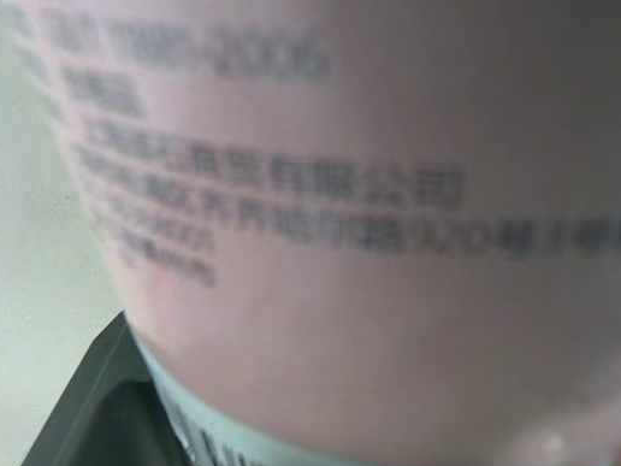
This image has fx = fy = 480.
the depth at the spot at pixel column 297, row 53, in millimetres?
41 millimeters.
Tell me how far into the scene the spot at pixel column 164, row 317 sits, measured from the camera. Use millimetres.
64 millimeters.
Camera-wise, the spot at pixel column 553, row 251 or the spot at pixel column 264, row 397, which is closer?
The spot at pixel column 553, row 251.
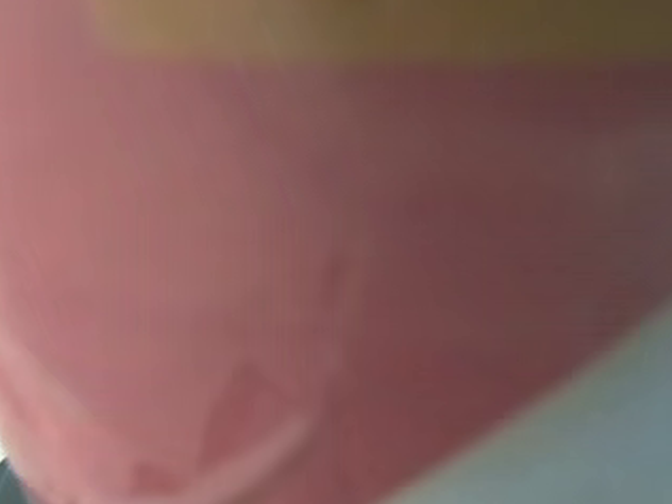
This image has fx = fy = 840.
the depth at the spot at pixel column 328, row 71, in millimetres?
47 millimeters.
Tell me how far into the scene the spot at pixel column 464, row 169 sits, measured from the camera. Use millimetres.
47 millimeters.
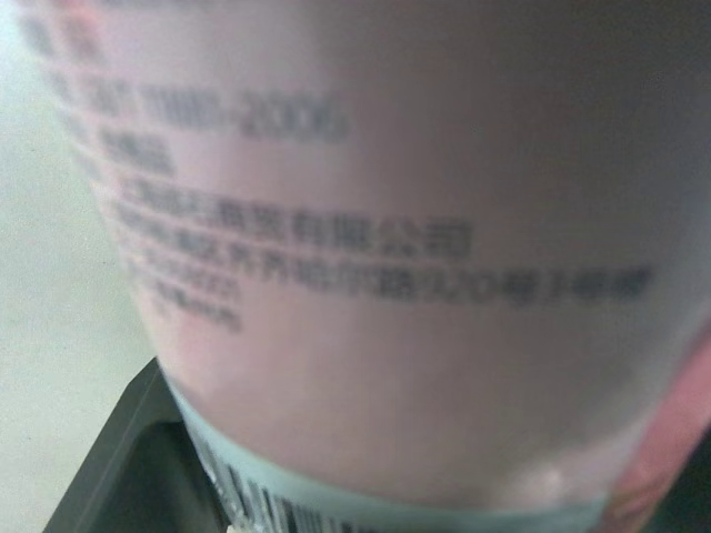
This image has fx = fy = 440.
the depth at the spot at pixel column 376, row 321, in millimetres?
57 millimeters.
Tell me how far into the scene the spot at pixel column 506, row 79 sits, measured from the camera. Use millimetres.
42 millimeters.
